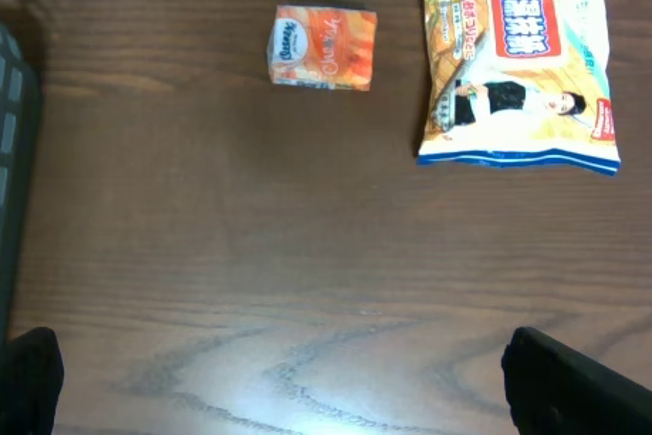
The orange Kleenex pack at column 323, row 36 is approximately 73 millimeters in width.
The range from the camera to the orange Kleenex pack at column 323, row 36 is 326 millimeters.
